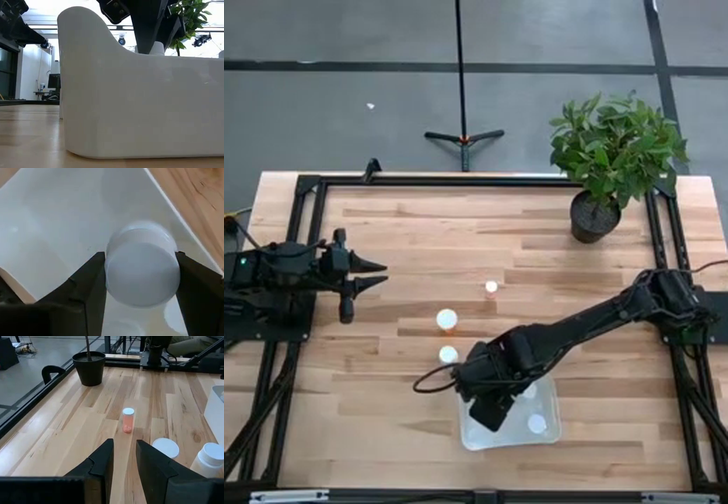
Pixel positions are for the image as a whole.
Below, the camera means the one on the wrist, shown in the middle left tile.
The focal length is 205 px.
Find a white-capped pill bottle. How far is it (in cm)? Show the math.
Location: (143, 269)
Edge pixels: (139, 222), (145, 307)
Size in the image = sqrt((145 - 139)^2 + (307 - 222)^2) = 85 px
True size ≈ 4.1 cm
Distance from the camera = focal length * true size / size in the image = 205 * 4.1 / 85 = 9.9 cm
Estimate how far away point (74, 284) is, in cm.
7.0
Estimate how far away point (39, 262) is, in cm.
21.2
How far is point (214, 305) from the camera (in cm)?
6.4
